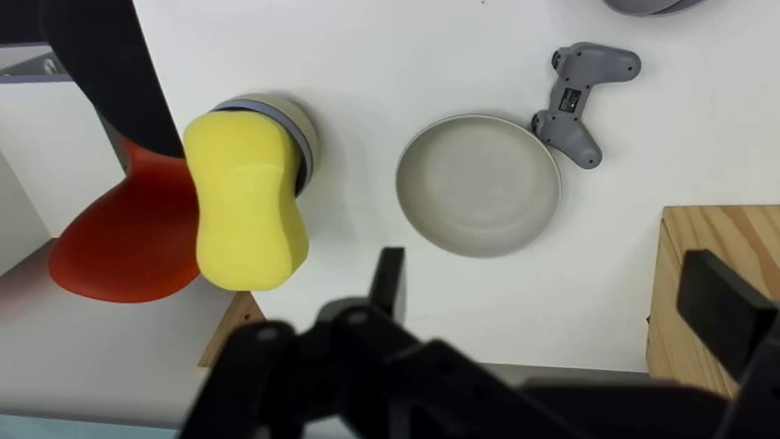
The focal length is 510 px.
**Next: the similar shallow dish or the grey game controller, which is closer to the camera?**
the grey game controller

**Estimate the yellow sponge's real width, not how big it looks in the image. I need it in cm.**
11.6 centimetres

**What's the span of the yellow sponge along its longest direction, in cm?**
22.6 centimetres

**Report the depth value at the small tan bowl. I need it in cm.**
67.3 centimetres

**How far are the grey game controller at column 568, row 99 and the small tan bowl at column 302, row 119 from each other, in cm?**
34.3 centimetres

